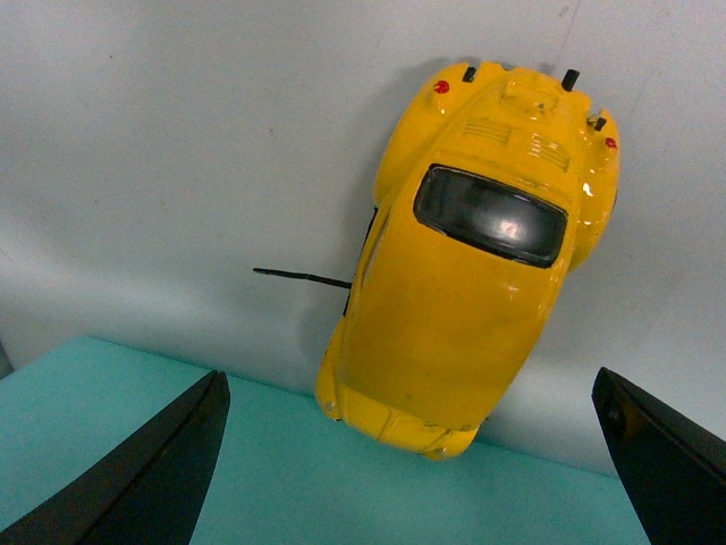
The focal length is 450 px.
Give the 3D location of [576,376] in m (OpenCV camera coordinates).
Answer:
(0.060, 0.027, 0.127)

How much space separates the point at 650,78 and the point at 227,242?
0.111 m

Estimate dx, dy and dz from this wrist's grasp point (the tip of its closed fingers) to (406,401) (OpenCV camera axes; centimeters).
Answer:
(0.0, 0.4, -0.6)

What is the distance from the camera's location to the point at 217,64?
10.8cm

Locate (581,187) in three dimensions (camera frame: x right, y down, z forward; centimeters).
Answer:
(3.9, -1.6, 7.9)

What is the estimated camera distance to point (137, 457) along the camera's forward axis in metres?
0.071

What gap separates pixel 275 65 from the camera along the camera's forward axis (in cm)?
10.5

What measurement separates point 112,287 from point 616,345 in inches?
6.28

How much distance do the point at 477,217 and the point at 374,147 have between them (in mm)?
42

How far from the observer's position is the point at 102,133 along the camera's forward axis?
4.98 inches

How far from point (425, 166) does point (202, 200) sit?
75 mm

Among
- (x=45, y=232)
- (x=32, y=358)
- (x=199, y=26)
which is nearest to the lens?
(x=199, y=26)

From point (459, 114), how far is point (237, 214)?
7.2 centimetres

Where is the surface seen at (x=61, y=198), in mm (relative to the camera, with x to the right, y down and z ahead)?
(-96, -26, 143)

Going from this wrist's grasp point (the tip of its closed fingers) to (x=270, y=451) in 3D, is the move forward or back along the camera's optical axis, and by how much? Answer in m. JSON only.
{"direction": "forward", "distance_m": 0.028}

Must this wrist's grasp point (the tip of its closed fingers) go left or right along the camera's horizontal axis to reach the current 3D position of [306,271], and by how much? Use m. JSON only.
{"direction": "left", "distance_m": 0.025}

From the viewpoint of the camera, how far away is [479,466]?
0.133 meters

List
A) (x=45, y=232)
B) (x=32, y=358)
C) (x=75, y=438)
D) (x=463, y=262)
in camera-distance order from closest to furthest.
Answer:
(x=463, y=262), (x=75, y=438), (x=45, y=232), (x=32, y=358)

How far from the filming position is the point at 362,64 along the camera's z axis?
100mm

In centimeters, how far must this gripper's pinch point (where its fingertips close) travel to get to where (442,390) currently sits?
1.3

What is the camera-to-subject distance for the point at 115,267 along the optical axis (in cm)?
15.2

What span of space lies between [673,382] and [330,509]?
97mm

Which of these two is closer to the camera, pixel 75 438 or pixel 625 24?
pixel 625 24

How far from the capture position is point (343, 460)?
0.423 feet

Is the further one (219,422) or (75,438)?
(75,438)

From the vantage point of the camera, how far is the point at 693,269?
10.5 cm

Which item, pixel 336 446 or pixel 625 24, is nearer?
pixel 625 24
